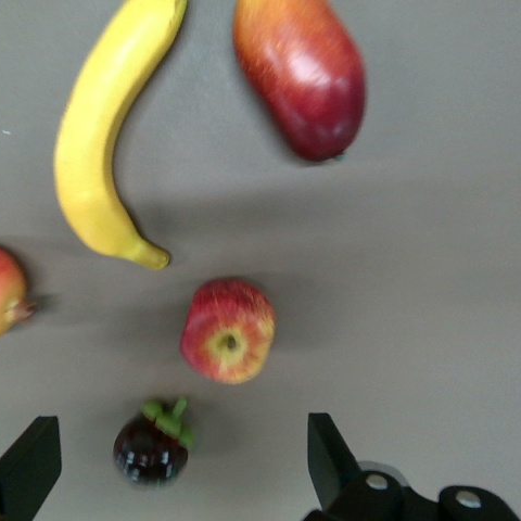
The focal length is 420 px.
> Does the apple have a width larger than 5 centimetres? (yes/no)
yes
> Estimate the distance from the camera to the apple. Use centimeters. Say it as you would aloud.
twenty-eight centimetres
